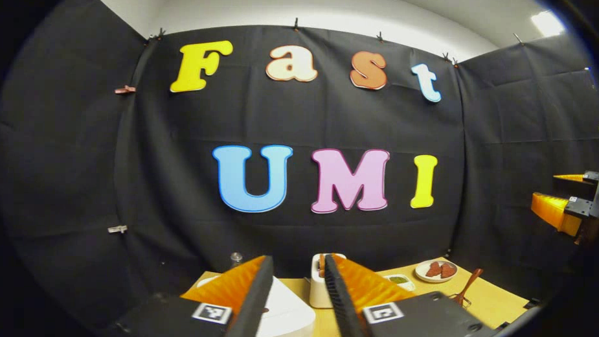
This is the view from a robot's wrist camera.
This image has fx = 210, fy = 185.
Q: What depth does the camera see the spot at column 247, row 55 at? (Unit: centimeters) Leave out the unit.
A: 81.2
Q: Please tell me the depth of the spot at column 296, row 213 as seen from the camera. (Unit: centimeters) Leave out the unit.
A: 84.0
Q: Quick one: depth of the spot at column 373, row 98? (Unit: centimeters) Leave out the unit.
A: 86.4
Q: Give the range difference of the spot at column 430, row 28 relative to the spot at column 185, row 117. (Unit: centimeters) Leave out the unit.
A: 15.2
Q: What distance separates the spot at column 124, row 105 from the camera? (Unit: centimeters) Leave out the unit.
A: 68.5
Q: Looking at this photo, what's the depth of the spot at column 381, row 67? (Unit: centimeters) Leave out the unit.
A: 86.5
